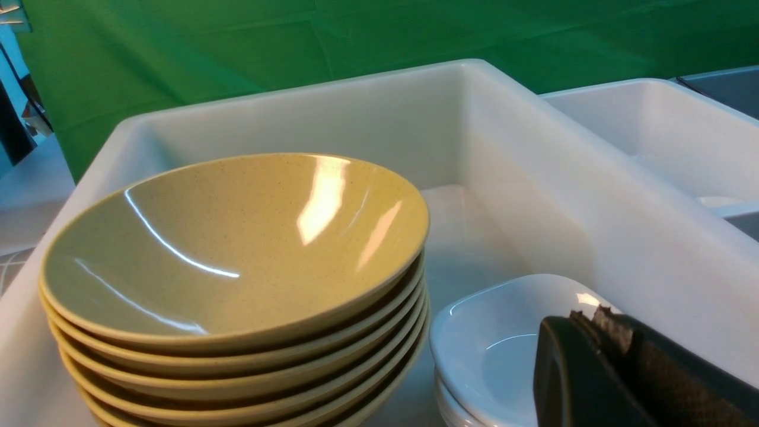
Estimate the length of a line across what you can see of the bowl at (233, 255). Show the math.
Real size ≈ 20.5 cm
Opposite edges: (40, 288), (429, 223)
Size in pixels = √((429 − 40)² + (288 − 223)²) = 394 px
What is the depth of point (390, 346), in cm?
28.4
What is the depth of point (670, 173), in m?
0.625
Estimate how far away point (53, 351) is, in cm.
30.4
